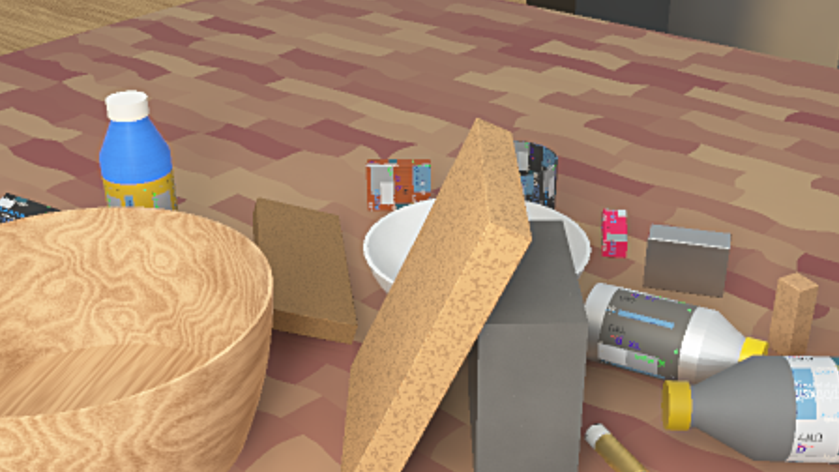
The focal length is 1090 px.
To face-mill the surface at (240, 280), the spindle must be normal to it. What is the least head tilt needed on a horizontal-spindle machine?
9 deg.
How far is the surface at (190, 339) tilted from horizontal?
69 deg.
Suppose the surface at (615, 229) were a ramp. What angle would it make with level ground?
0 deg.
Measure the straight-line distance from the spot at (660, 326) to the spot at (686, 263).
13.2 cm.
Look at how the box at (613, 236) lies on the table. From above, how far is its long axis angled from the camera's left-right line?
82 deg.
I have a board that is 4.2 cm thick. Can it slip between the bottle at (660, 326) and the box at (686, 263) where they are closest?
Yes.
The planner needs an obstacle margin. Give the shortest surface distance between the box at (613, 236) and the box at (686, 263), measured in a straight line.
2.6 cm.
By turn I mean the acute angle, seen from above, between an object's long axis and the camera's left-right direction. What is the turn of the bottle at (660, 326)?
29 deg.
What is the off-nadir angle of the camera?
62 deg.
